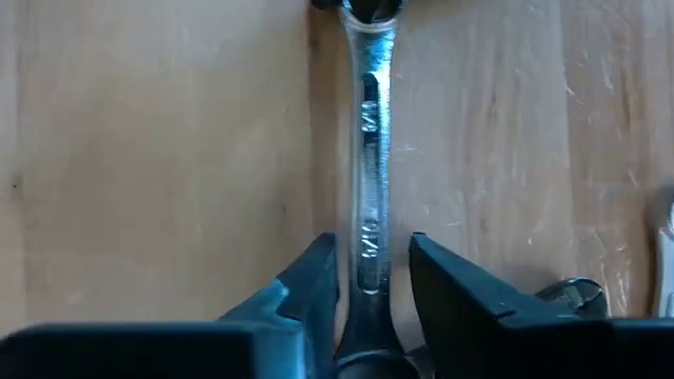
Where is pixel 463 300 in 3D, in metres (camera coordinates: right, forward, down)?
(0.024, 0.068, 0.022)

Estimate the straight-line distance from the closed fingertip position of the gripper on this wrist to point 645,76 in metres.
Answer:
0.104

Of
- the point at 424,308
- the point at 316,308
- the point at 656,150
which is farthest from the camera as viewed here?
the point at 656,150

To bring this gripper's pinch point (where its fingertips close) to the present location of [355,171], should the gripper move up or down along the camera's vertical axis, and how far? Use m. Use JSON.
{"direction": "up", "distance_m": 0.024}

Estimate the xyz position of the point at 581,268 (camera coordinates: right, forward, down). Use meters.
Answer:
(0.076, 0.108, 0.025)

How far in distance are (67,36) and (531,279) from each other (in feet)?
0.511

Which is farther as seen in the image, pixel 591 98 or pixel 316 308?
pixel 591 98

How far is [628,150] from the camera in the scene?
0.109 meters

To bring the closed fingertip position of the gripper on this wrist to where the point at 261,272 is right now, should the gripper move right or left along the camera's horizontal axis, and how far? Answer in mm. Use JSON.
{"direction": "left", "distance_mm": 35}

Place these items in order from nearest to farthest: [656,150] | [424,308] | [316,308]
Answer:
[316,308]
[424,308]
[656,150]

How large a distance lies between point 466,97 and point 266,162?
64mm

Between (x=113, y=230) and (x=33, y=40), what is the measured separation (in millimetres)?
58

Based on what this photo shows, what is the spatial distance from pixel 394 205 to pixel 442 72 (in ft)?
0.143

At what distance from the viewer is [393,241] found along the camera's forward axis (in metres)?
0.103

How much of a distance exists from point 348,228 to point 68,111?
8.7 cm

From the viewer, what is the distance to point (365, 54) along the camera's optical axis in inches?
3.64

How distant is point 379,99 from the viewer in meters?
0.092

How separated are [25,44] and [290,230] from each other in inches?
3.58

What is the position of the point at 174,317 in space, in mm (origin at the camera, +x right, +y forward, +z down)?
(-49, 99, 37)

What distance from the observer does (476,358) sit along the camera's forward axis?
64 mm

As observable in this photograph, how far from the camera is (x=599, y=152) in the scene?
10.8 centimetres

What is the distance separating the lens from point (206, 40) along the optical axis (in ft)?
0.325

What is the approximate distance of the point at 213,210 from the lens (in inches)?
3.91

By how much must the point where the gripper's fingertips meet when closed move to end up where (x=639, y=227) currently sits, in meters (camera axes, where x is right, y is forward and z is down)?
(0.085, 0.000, -0.007)

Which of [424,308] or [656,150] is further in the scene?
[656,150]

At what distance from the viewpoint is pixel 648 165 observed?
0.110 meters
